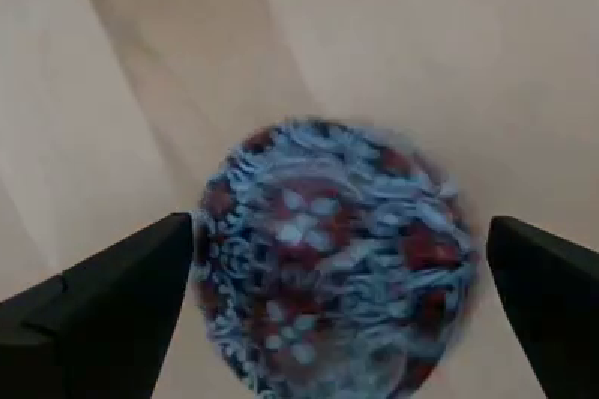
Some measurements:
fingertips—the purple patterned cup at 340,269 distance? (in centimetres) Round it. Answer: ~1 centimetre
